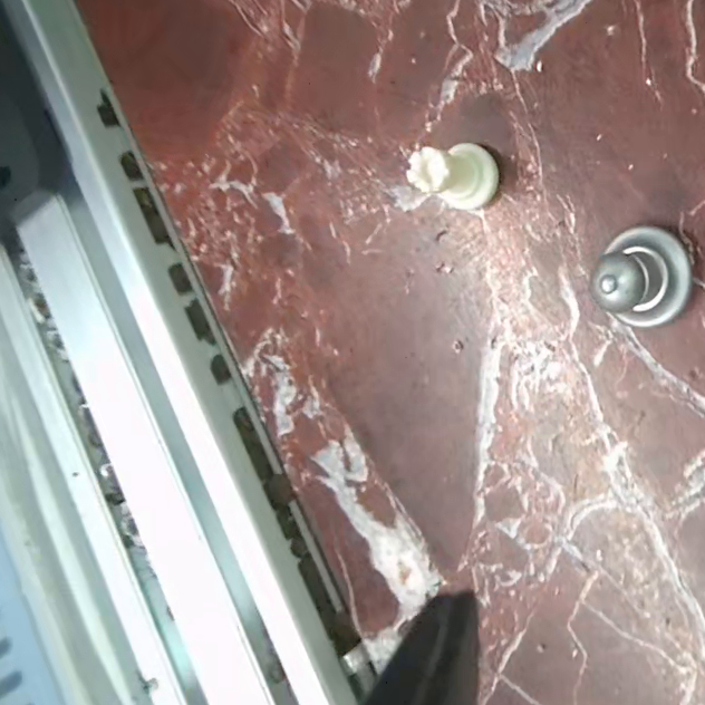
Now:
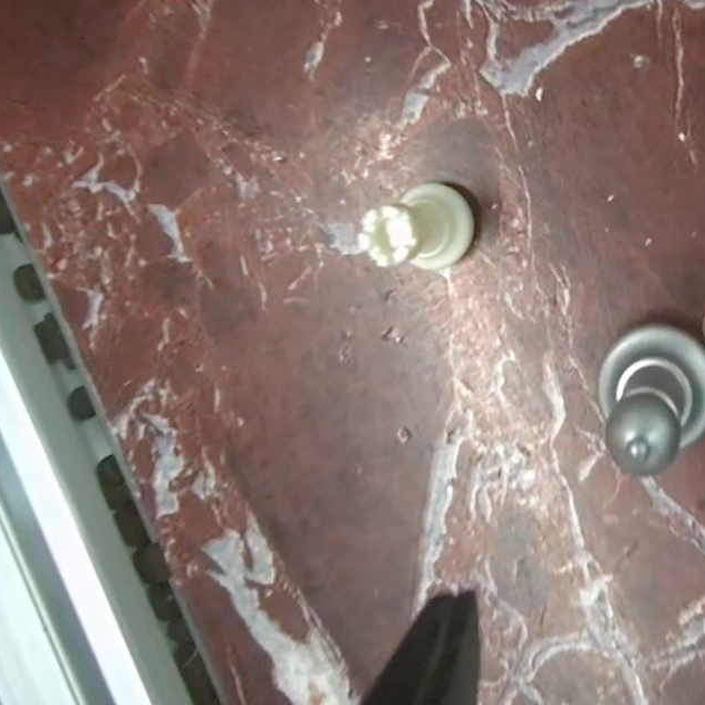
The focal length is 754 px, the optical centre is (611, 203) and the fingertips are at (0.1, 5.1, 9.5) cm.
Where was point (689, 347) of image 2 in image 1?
[666, 242]
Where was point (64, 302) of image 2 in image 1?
[205, 282]
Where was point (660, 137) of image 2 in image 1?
[632, 85]
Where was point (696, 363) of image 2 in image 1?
[672, 254]
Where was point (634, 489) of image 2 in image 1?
[638, 367]
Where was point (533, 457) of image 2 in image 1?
[557, 351]
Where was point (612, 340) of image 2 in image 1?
[606, 245]
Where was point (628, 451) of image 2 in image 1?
[621, 330]
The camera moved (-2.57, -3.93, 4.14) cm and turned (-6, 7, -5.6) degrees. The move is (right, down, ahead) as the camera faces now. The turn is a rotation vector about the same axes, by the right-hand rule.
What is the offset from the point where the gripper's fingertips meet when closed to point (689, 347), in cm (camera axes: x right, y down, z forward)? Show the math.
In image 1: (666, 242)
Lens distortion: small
Without the rotation = (666, 242) rotated by (6, -7, 5.6) degrees = (574, 164)
Parallax in y = 164 - 347 = -183 px
Pixels from centre = 164 - 203 = -39 px
Depth = (focal length * move down - pixels from centre * move ahead) / parallax = (754 * (-3.93) - (-39) * 4.14) / (-183) = (-2963.22 - (-161.46)) / (-183) = -2801.76 / (-183) = 15.3 cm
Right of the camera ≈ 1.6 cm
Down from the camera ≈ 2.7 cm
Offset = (right, down, depth) - fingertips = (1.6, 2.7, 15.3) - (0.1, 5.1, 9.5) = (1.5, -2.4, 5.8) cm
Between the fingers? no
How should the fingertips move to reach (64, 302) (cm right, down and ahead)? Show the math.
In image 1: (205, 282)
Lens distortion: small
Without the rotation = (205, 282) rotated by (6, -7, 5.6) degrees = (76, 158)
Parallax in y = 158 - 302 = -144 px
Pixels from centre = 158 - 203 = -45 px
Depth = (focal length * move down - pixels from centre * move ahead) / parallax = (754 * (-3.93) - (-45) * 4.14) / (-144) = (-2963.22 - (-186.3)) / (-144) = -2776.92 / (-144) = 19.3 cm
Right of the camera = (x - centre x) * depth / focal length = (64 - 611) * 19.3 / 754 = -14.0 cm
Down from the camera = (y - centre y) * depth / focal length = (302 - 203) * 19.3 / 754 = 2.5 cm
Offset = (right, down, depth) - fingertips = (-14.0, 2.5, 19.3) - (0.1, 5.1, 9.5) = (-14.1, -2.6, 9.8) cm
Between the fingers? no
